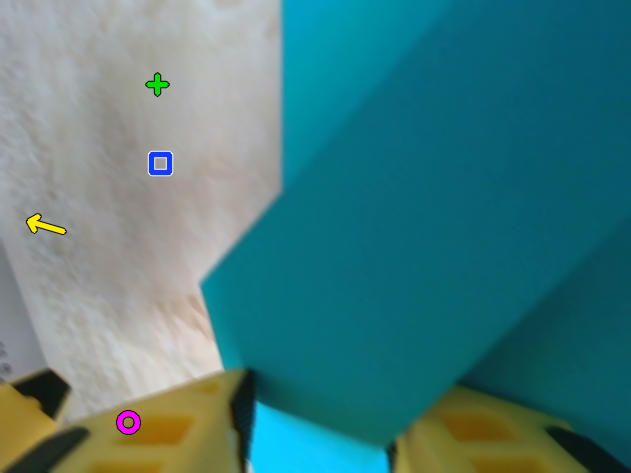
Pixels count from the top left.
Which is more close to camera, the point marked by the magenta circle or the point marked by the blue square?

point marked by the magenta circle

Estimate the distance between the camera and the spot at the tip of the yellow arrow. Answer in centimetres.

34.5

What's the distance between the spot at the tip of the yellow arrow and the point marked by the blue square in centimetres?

28.4

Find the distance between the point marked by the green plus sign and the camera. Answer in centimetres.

13.1

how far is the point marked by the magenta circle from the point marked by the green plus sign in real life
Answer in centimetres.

10.8

